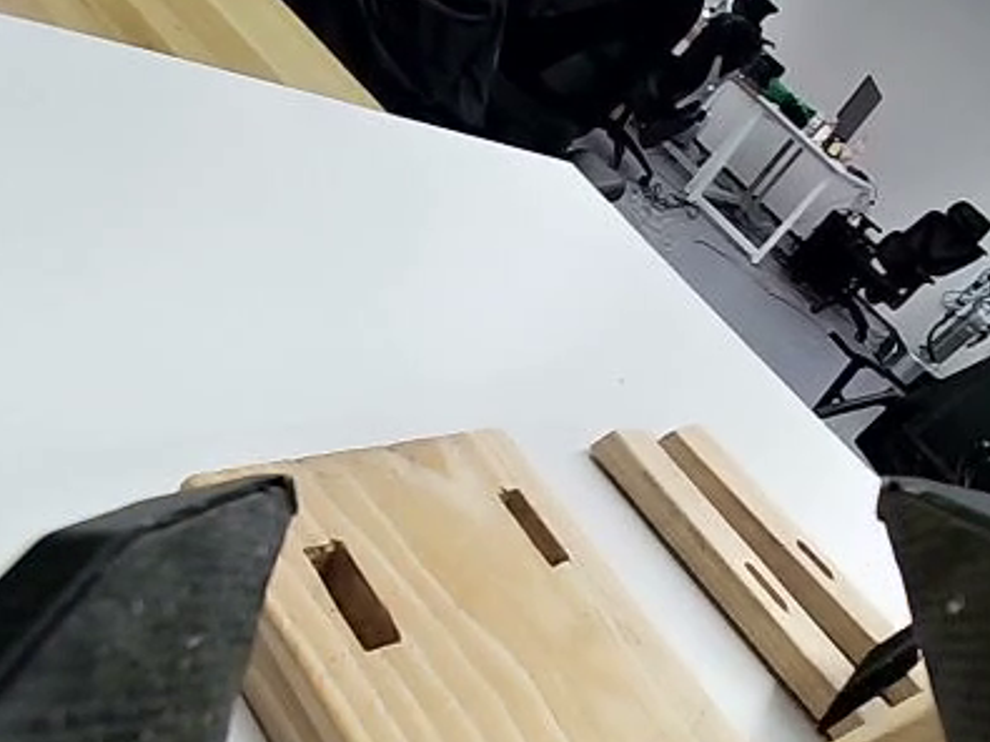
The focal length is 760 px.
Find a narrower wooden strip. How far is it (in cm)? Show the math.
Location: (798, 650)
Opposite edges: (610, 438), (833, 692)
Size in the image = √((833 - 610)² + (692 - 438)²) = 338 px
Real size ≈ 16.2 cm
Depth = focal length · real size / size in the image = 760 · 16.2 / 338 = 36.4 cm
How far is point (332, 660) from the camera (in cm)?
20.0
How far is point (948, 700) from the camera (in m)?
0.079
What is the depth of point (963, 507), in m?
0.077
